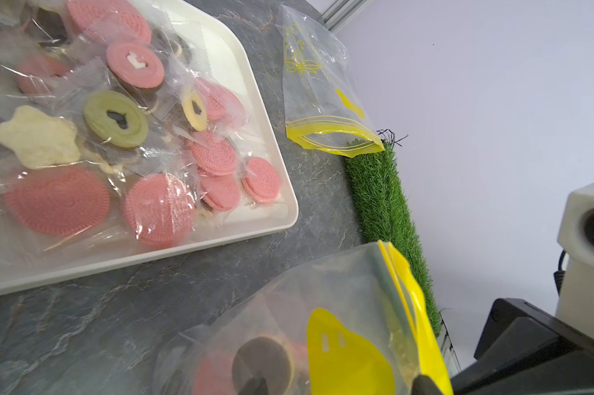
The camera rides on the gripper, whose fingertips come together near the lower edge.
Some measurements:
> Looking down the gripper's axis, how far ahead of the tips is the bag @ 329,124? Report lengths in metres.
0.348
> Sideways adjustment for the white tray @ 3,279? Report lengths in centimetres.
16.5 to the left
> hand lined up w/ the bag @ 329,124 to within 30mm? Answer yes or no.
no
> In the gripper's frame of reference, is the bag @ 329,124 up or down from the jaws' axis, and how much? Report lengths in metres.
0.043 up
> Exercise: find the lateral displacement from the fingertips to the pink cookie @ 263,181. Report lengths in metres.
0.074 to the left
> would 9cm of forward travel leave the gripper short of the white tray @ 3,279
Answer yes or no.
no
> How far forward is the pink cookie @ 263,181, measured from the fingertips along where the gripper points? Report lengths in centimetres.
22.4
